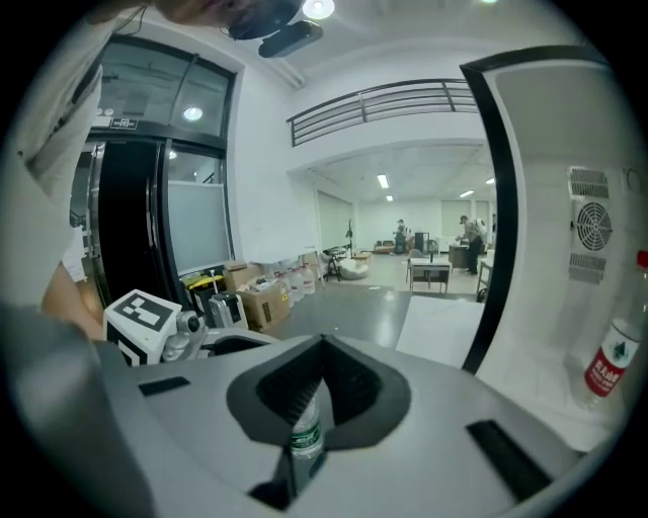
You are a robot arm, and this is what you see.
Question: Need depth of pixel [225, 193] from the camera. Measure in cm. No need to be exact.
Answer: 199 centimetres.

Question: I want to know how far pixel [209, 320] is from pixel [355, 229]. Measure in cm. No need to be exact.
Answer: 568 centimetres.

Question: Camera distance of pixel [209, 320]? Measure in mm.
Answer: 1544 millimetres.

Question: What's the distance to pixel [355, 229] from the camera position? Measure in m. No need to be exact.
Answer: 6.13 metres.

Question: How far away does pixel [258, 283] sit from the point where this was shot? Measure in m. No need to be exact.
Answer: 1.81 metres.

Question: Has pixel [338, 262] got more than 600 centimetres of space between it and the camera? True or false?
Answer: False.

